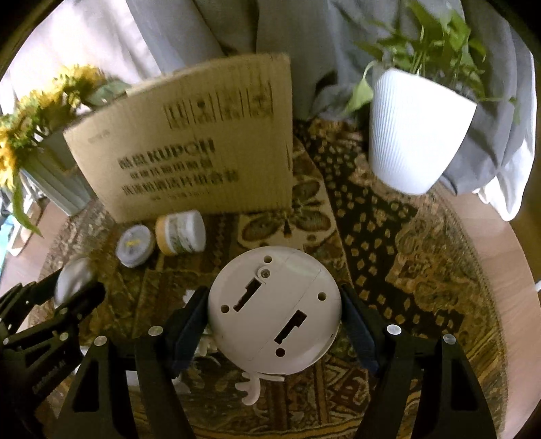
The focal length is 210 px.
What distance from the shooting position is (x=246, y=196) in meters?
0.203

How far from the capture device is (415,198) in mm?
228

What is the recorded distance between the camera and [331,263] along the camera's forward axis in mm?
180

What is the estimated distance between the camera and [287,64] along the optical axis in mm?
112

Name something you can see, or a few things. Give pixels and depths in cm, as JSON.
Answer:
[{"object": "white plant pot", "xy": [417, 131], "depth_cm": 16.6}]

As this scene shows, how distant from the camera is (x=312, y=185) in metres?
0.248

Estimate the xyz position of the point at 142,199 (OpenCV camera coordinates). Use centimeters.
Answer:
(-14.0, -2.3, 19.7)

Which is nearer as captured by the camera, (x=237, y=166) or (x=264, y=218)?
(x=237, y=166)

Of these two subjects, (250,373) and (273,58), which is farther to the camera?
(273,58)

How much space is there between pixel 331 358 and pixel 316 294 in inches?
3.12

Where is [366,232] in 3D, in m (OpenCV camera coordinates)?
(0.098, 0.012, 0.199)

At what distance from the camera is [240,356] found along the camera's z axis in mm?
80

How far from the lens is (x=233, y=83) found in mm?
119

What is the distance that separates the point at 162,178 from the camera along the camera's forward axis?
0.178 metres

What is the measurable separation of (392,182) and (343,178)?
6.7 centimetres

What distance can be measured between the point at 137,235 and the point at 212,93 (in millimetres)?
164

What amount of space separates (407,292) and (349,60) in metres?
0.388

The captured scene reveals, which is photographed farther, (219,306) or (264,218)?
(264,218)
